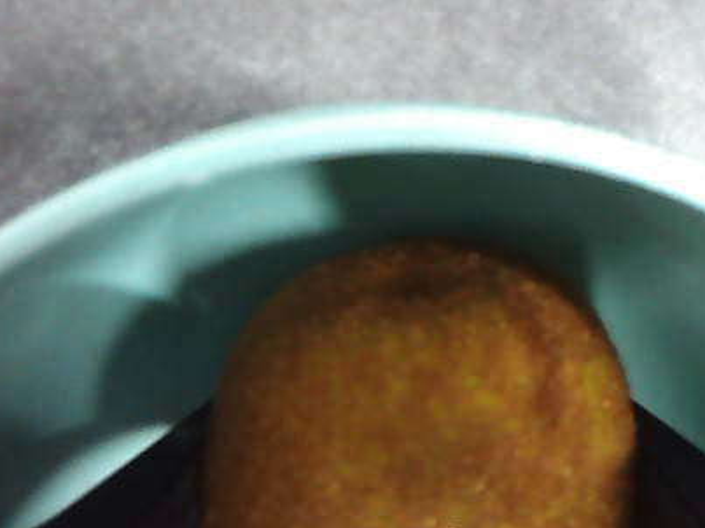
How far away does the yellowish fruit near [422, 443] sit from the point where this was shot? [millimeters] Roughly 80 mm
Please determine how far apart the yellowish fruit near [422, 443] and pixel [305, 521] are. [millimeters] Roughly 14 mm
Judging from the image, how far is pixel [76, 457] from pixel [621, 46]? [millimeters] Roughly 99 mm
For this image, determine the depth of pixel [508, 504]. [millimeters] Roughly 79 mm
Please tell me the depth of pixel [529, 350] as seen from the camera. [millimeters] Roughly 88 mm
Estimate how far from the lens pixel [604, 111] is. [millimeters] Roughly 117 mm
What distance is there between pixel [529, 350] and pixel [604, 111]? [millimeters] Roughly 48 mm
